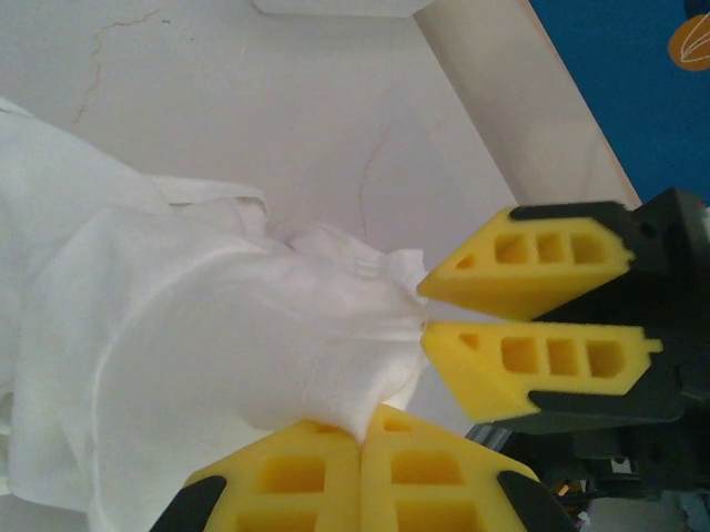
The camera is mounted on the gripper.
[request] Say how far the spot at (559, 263) is from the spot at (285, 491). (in inches) Don't use digits.
[reply] Four inches.
[request] Distance of the spot at (499, 21) from the lens? (in inches) Don't use digits.
[reply] Twenty-five inches.
[request] So how far away from us is the spot at (146, 87) in this picture? (in inches) Don't use digits.
[reply] Fourteen inches.
[request] What's the front-to-back distance from the spot at (285, 491) to the spot at (437, 275), relative to the camera? (in inches) Don't use digits.
[reply] Three inches.
[request] Which of these two is further from the camera: the spot at (406, 89), the spot at (595, 452)?
[reply] The spot at (406, 89).
[request] How far is the spot at (437, 275) to the spot at (499, 21)? (in inches) Don't use digits.
[reply] Twenty-five inches.
